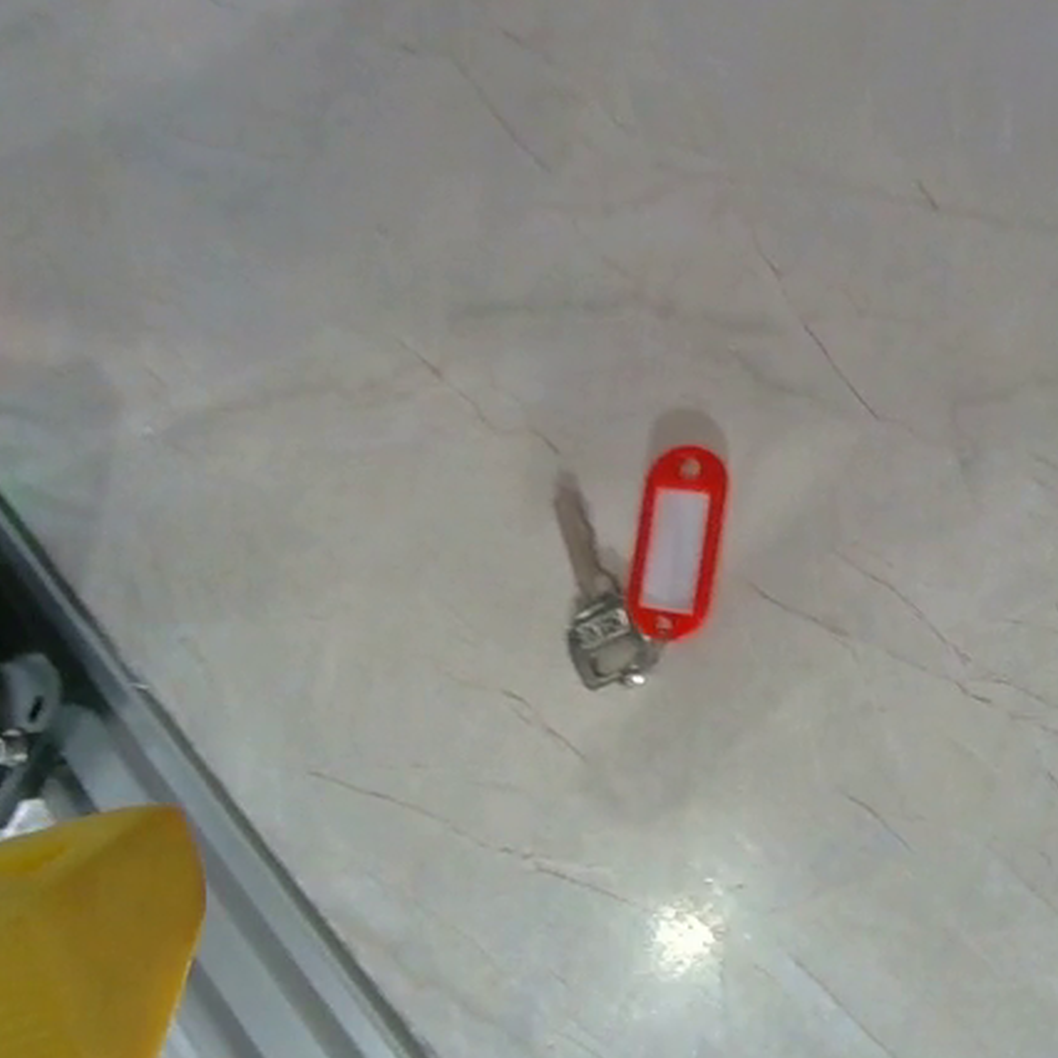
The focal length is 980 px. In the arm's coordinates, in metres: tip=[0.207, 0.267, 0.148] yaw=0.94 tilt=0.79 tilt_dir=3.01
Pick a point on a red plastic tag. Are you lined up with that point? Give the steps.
Red plastic tag: pixel (679, 540)
Spot straight below the gripper: (955, 768)
Offset right in the image ≈ -0.063 m
Offset up in the image ≈ 0.053 m
Image right, in the arm's axes = (cos(yaw), sin(yaw)) = (cos(0.94), sin(0.94)) = (0.590, 0.808)
Image up, in the arm's axes = (-sin(yaw), cos(yaw)) = (-0.808, 0.590)
Move = offset right × image right + offset up × image up = -0.063 × (0.590, 0.808) + 0.053 × (-0.808, 0.590) = (-0.080, -0.020) m
Goal = tip + move = (0.207, 0.267) + (-0.080, -0.020) = (0.127, 0.247) m
Distance to move = √((-0.080)² + (-0.020)²) = 0.082 m
Lined up (within 0.02 m)? 0.082 ≥ 0.02, so no
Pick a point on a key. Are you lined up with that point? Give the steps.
Key: pixel (589, 599)
Spot straight below the gripper: (955, 768)
Offset right in the image ≈ -0.090 m
Offset up in the image ≈ 0.041 m
Image right, in the arm's axes = (cos(yaw), sin(yaw)) = (cos(0.94), sin(0.94)) = (0.590, 0.808)
Image up, in the arm's axes = (-sin(yaw), cos(yaw)) = (-0.808, 0.590)
Move = offset right × image right + offset up × image up = -0.090 × (0.590, 0.808) + 0.041 × (-0.808, 0.590) = (-0.086, -0.049) m
Goal = tip + move = (0.207, 0.267) + (-0.086, -0.049) = (0.121, 0.218) m
Distance to move = √((-0.086)² + (-0.049)²) = 0.099 m
Lined up (within 0.02 m)? 0.099 ≥ 0.02, so no
